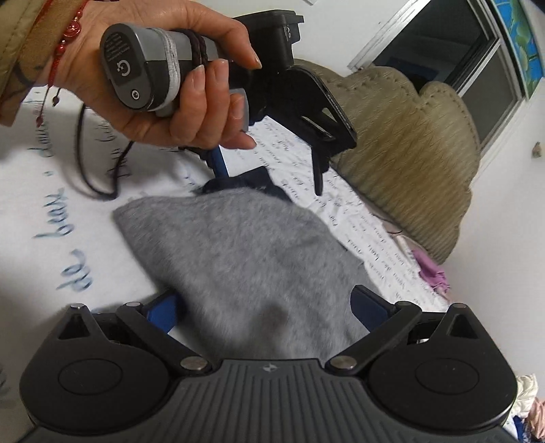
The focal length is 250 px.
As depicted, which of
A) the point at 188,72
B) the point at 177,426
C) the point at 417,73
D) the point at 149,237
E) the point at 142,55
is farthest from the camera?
the point at 417,73

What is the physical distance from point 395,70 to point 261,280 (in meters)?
1.087

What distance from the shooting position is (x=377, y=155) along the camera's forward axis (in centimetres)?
106.6

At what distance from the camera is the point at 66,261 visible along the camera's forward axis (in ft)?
0.330

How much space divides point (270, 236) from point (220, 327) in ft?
0.348

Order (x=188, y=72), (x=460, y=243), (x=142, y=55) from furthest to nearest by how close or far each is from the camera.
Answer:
(x=460, y=243)
(x=188, y=72)
(x=142, y=55)

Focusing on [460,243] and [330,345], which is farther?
[460,243]

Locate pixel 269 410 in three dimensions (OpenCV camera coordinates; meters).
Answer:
(0.000, 0.036, 0.042)

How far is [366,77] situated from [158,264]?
1.040 m

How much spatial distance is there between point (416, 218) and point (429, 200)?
5.76 inches

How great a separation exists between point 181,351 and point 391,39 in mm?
1277

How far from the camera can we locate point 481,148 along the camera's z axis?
3.999 ft

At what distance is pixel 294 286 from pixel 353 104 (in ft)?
3.064

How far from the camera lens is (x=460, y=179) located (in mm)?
1263

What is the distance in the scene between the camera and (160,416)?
1.44 inches

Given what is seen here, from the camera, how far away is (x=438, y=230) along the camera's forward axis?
5.031 feet

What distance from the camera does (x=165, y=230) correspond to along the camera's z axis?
15.7 cm

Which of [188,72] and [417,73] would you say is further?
[417,73]

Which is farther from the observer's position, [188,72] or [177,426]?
[188,72]

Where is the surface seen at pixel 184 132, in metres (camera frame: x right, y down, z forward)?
(-0.050, -0.055, 0.136)

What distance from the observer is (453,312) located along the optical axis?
0.242ft

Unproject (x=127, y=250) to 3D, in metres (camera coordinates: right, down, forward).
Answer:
(-0.085, 0.013, 0.134)

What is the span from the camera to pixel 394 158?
108.6 centimetres
